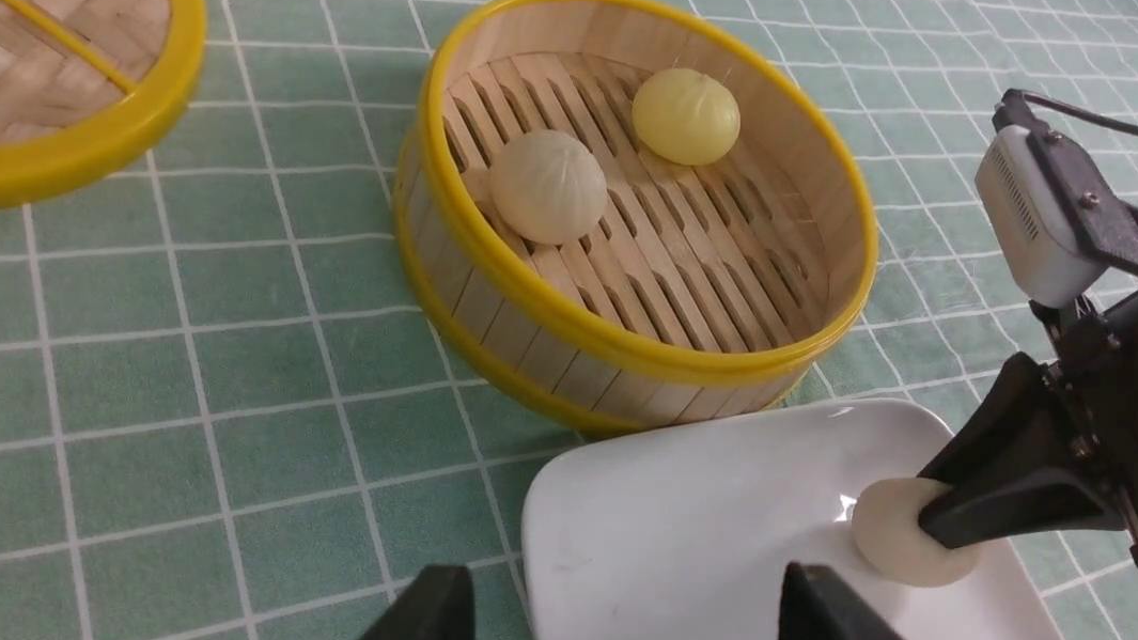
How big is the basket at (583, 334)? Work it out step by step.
Physical size ≈ 20.4 cm
Edge pixels: (417, 114), (847, 329)
Size in the image = √((847 − 417)² + (329 − 114)²) = 481 px
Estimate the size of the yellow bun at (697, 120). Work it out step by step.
Physical size ≈ 5.5 cm
Edge pixels: (633, 99), (737, 133)
Size in the image = √((737 − 633)² + (133 − 99)²) = 109 px
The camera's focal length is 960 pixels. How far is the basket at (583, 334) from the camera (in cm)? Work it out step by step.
Depth = focal length × physical size / size in the image = 960 × 20.4 / 481 = 40.7 cm
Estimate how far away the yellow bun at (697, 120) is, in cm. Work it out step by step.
Depth = focal length × physical size / size in the image = 960 × 5.5 / 109 = 48.4 cm
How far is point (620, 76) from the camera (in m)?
0.520
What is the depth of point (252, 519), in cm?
35.0
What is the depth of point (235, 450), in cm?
36.1
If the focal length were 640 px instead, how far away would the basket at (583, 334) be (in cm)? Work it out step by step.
Depth = focal length × physical size / size in the image = 640 × 20.4 / 481 = 27.1 cm
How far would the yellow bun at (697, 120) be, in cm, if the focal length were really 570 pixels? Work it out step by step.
Depth = focal length × physical size / size in the image = 570 × 5.5 / 109 = 28.8 cm
